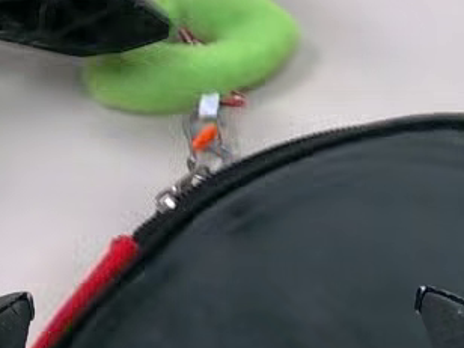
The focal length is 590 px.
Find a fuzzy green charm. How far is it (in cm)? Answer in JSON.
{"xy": [250, 36], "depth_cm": 21.7}
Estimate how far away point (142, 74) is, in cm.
21.2
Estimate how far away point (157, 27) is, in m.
0.197
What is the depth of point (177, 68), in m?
0.211
